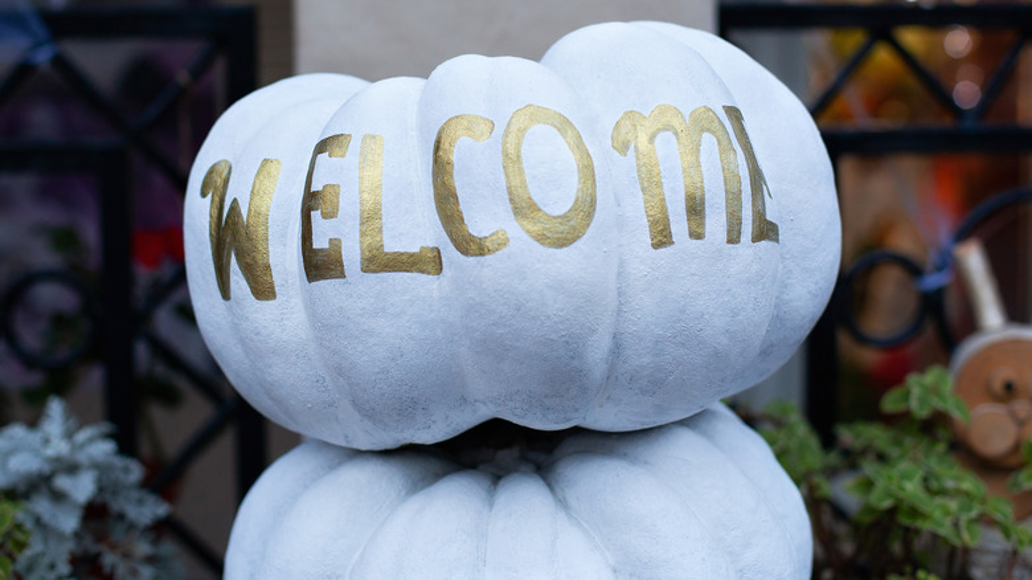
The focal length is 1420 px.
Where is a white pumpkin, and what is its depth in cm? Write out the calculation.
Pixel: (514, 240)
Edge pixels: (191, 277), (836, 208)
Apparent span = √((836 − 191)² + (277 − 208)²) = 649 px
Physical span ≈ 35.0 cm
Distance = focal length × physical span / apparent span = 1420 × 35.0 / 649 = 76.6 cm
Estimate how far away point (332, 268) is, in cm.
75.2
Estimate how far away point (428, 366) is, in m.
0.760
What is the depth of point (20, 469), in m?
1.032
